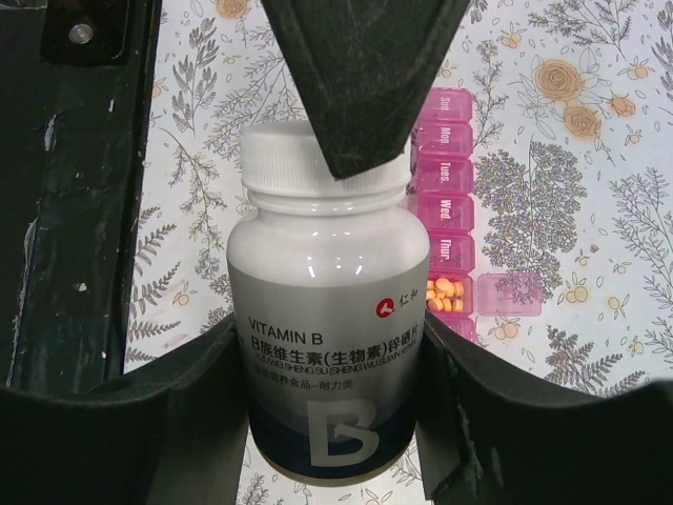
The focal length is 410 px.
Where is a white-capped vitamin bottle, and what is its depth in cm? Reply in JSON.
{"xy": [328, 258], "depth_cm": 8.3}
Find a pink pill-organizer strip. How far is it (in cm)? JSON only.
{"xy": [443, 136], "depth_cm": 30.0}
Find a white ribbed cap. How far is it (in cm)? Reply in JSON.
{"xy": [284, 163], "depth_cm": 8.0}
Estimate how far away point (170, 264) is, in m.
0.299
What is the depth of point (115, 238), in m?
0.306
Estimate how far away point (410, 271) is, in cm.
9.0
